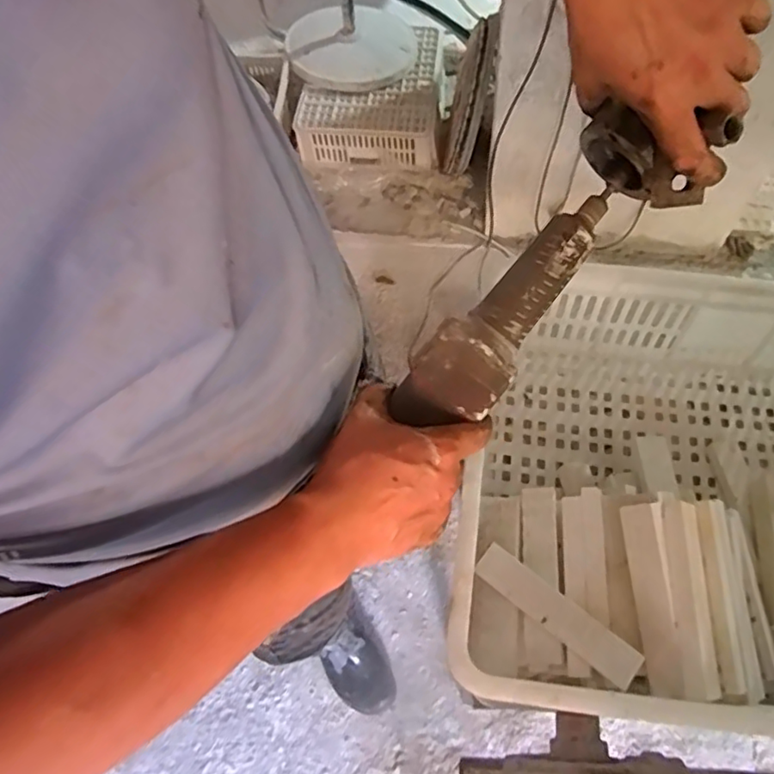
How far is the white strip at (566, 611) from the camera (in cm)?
47.7
